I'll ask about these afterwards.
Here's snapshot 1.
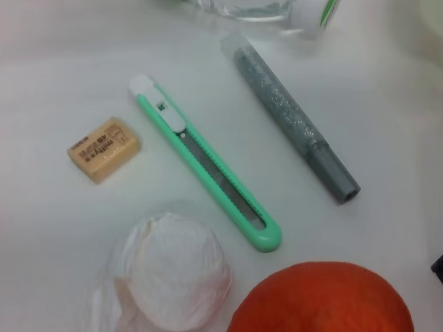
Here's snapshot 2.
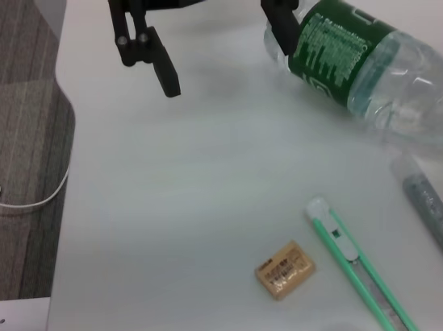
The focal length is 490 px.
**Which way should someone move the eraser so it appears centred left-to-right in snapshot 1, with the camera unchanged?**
Right.

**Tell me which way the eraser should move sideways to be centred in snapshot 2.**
Left.

